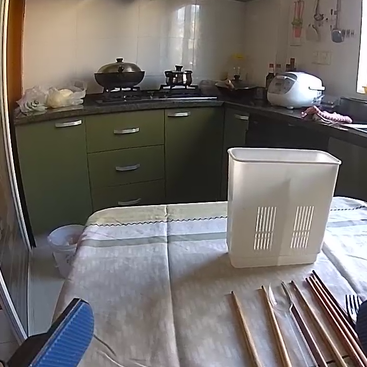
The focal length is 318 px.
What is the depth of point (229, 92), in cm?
204.1
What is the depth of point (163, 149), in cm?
185.9
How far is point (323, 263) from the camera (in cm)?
46.0
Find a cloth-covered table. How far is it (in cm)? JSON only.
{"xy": [144, 289], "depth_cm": 39.0}
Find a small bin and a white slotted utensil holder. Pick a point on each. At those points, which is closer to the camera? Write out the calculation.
Small bin: pixel (64, 242), depth ≈ 151.8 cm
White slotted utensil holder: pixel (280, 209), depth ≈ 40.7 cm
Compare the depths: 40.7 < 151.8
Closer to the camera: white slotted utensil holder
